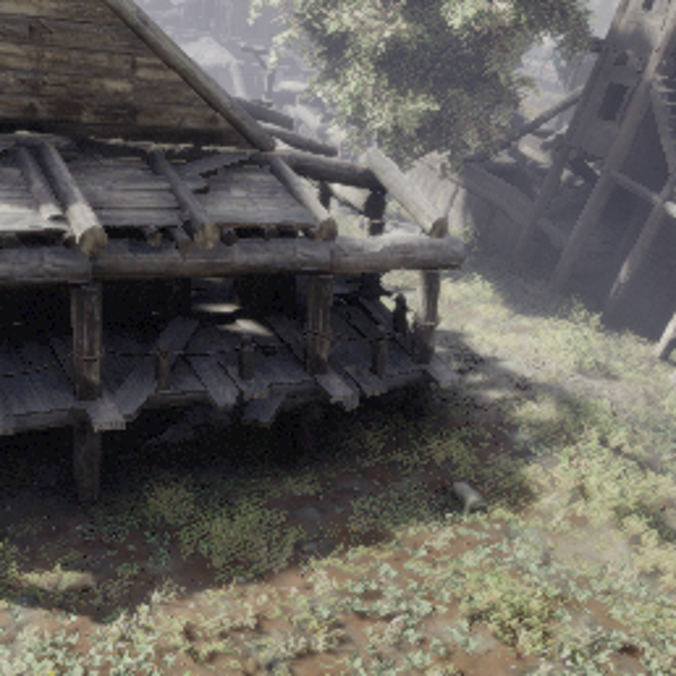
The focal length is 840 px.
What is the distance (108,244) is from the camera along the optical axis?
12621 mm

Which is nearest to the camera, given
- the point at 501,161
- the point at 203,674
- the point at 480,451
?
the point at 203,674

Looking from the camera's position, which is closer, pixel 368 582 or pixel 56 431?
pixel 368 582

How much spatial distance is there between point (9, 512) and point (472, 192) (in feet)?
76.6

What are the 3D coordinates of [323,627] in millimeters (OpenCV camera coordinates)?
(-201, 4031, 11066)

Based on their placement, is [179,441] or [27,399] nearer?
[27,399]

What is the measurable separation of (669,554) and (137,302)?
398 inches

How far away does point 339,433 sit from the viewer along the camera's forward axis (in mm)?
16251

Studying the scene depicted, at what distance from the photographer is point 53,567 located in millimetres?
11726

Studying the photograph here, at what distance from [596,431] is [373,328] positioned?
193 inches

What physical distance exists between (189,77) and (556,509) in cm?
924

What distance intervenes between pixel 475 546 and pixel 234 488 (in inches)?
171

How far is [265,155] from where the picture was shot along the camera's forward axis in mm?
15776

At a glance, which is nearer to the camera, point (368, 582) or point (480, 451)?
point (368, 582)

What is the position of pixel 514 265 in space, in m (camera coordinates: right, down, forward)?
(5.84, -2.11, 29.24)

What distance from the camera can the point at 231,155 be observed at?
15.1 meters

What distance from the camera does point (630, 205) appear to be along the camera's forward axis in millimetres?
31880

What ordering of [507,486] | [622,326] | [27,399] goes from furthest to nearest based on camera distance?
[622,326], [507,486], [27,399]

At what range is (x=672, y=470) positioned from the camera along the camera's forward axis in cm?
1661

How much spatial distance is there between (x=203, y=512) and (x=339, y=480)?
2677 mm

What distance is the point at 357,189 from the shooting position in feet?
58.8

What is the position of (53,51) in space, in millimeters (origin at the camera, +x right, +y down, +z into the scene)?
(-4255, -4094, 13382)

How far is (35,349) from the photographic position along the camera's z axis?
45.8 ft
